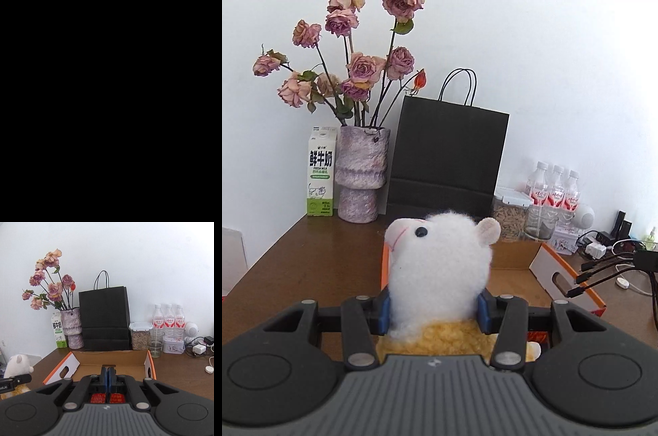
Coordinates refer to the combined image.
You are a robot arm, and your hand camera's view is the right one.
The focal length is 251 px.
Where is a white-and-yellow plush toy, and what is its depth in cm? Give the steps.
Location: (437, 265)
Opposite edges: (387, 283), (485, 287)
Size in the image = √((485 - 387)² + (287 - 283)²) = 98 px
Actual size ≈ 4.9 cm
Depth = focal length × actual size / size in the image = 251 × 4.9 / 98 = 12.6 cm
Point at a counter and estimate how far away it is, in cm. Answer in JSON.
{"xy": [303, 258], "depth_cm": 43.0}
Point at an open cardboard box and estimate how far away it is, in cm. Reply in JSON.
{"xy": [518, 268], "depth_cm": 52.1}
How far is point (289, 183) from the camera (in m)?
0.68
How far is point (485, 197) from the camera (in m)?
0.60
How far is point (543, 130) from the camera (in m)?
0.66
